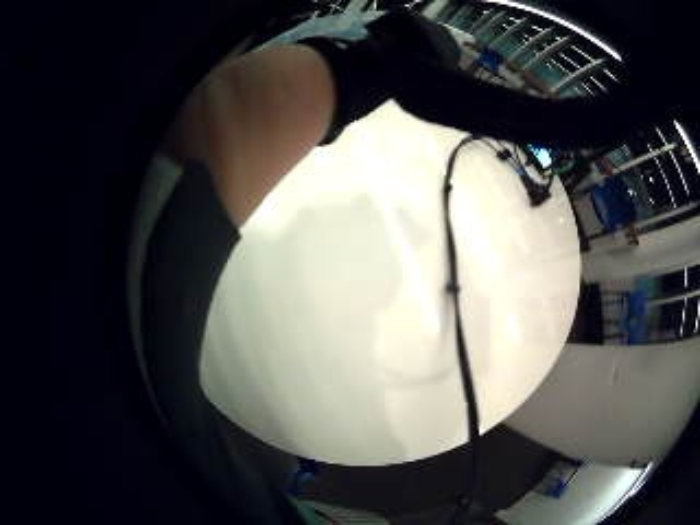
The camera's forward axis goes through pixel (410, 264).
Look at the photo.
Operator: Need to know if the spot at 508,195 is further from the camera than the spot at 329,386. Write 1 for yes and 0 for no.
Robot: 1
Operator: Are the camera and the spot at 504,281 more than 44cm apart? Write 1 for yes and 0 for no.
Robot: 0
Operator: how much behind the spot at 296,283 is the spot at 467,274
(Unit: cm) No need to be exact.
Robot: Roughly 7cm farther from the camera.
Operator: Distance between the spot at 508,195 and the spot at 399,412 please
(Unit: cm) No need to be exact.
Robot: I get 35cm.
Operator: Please tell me the depth of the spot at 322,224 as seen from the camera. (Unit: cm) No need to be exact.
Robot: It's roughly 16cm from the lens.
Operator: Estimate depth: the spot at 399,412. (Unit: cm) No need to be exact.
Robot: Approximately 14cm.
Operator: distance from the spot at 467,274 to the spot at 329,386? (Unit: cm) No need to be exact.
Robot: approx 19cm
